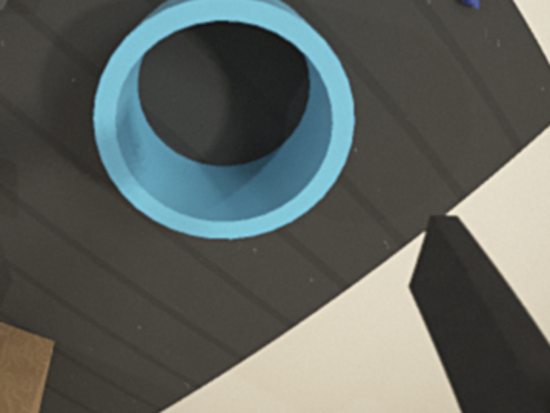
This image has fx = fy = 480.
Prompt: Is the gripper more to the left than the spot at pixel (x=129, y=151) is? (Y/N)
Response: N.

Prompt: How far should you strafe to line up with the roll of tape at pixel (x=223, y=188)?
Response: 4mm to the right or so.

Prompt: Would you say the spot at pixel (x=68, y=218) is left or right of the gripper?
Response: Left for the spot at pixel (x=68, y=218).

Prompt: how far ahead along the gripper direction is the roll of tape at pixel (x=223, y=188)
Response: Estimated 104mm.

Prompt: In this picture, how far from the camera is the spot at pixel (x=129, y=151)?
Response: It's about 180mm away.

